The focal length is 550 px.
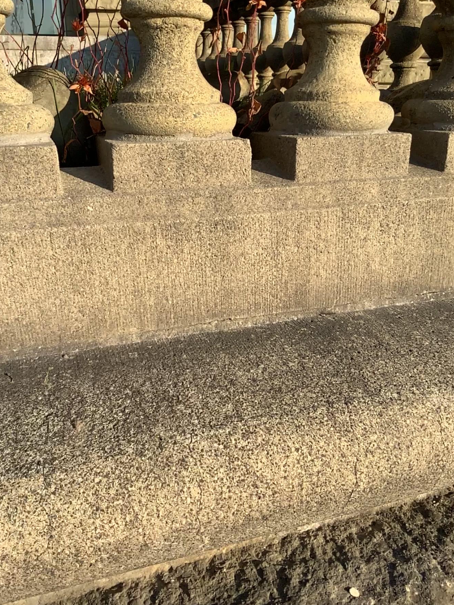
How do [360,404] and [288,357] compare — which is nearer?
[360,404]

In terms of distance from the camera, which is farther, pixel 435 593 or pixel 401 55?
pixel 401 55

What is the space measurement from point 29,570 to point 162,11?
0.66 m

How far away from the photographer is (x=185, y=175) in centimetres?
72

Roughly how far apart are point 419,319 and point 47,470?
571mm

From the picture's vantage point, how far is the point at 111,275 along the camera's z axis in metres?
0.71

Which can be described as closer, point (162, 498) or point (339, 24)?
point (162, 498)

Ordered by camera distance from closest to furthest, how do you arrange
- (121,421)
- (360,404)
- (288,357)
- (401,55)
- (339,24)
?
(121,421) → (360,404) → (288,357) → (339,24) → (401,55)

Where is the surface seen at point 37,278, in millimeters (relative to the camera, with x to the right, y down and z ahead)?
(-235, -30, 676)

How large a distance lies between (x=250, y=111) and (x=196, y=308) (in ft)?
1.28

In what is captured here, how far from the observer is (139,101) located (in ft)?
2.33

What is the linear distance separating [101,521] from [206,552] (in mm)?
139

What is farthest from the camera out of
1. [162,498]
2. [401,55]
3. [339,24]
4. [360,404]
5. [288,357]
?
[401,55]

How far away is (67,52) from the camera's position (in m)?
0.85

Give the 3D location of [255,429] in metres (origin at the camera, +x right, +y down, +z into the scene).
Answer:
(0.03, 0.14, 0.60)

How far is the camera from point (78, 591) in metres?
0.60

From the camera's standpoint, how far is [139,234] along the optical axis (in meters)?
0.70

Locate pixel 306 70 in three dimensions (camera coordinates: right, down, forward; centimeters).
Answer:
(12, -35, 82)

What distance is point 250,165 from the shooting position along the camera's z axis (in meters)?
0.82

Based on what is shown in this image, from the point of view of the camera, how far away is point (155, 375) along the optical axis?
2.21 feet

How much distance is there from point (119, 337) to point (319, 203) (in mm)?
338

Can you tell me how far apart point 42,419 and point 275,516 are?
27 cm

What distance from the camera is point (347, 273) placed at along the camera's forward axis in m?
0.83
